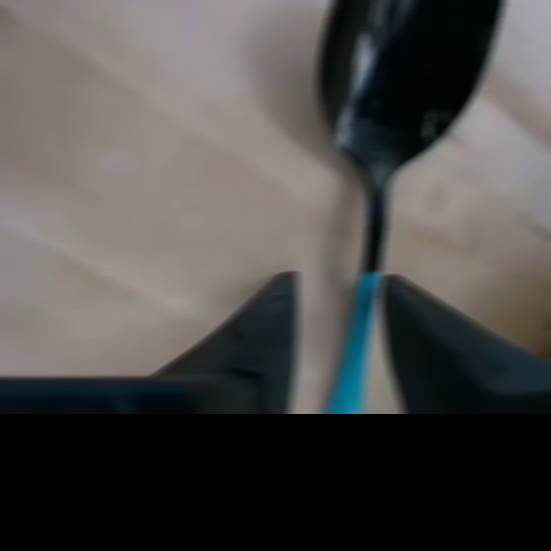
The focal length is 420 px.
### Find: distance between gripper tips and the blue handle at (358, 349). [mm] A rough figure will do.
19 mm

